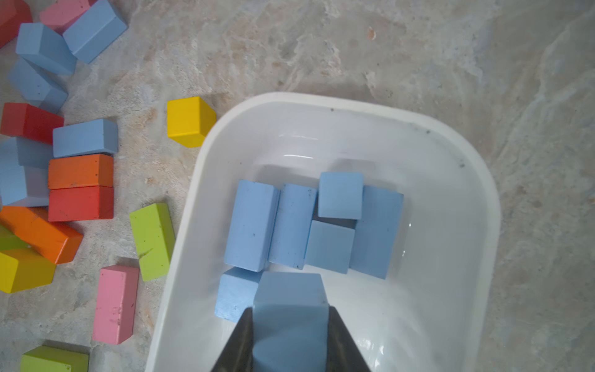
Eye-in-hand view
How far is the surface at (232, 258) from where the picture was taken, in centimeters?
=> 15.7 cm
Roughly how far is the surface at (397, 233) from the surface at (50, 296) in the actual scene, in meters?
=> 0.353 m
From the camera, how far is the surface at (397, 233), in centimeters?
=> 16.8 cm
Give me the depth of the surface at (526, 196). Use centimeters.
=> 15.8 cm
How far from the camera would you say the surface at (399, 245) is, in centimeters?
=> 16.8 cm
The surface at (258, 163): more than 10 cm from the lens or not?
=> yes
